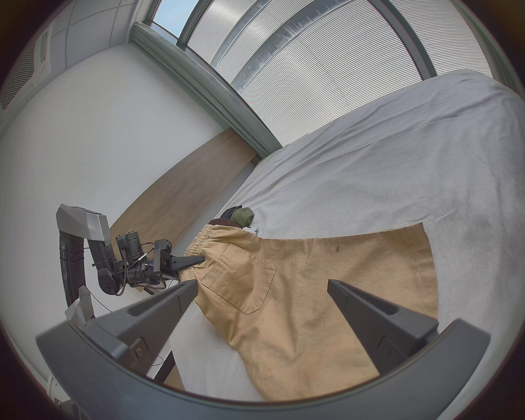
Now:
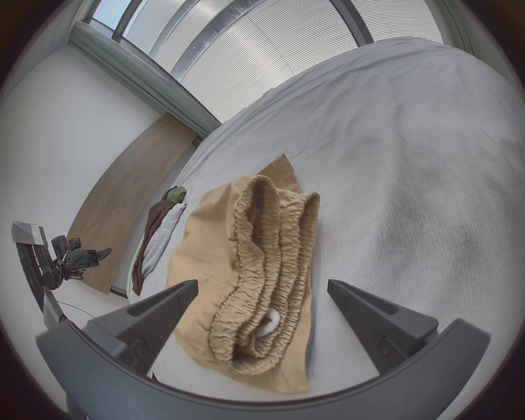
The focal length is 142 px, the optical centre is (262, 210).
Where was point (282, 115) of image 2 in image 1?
[380, 157]
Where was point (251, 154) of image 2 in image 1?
[353, 198]
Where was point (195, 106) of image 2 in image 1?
[259, 125]
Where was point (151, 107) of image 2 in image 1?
[215, 120]
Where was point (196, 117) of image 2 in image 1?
[259, 136]
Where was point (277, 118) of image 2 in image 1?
[375, 160]
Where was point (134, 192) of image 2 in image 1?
[190, 199]
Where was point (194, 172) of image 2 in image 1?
[261, 195]
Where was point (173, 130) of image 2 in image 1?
[235, 145]
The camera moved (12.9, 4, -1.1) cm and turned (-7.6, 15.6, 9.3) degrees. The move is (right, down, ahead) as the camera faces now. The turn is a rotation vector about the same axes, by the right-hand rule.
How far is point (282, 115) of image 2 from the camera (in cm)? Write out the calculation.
Match in image 1: (380, 157)
Lens distortion: too large to triangulate
Estimated depth ≈ 33.1 cm
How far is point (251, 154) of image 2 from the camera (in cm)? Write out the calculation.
Match in image 1: (353, 198)
Lens distortion: too large to triangulate
Estimated depth ≈ 30.9 cm
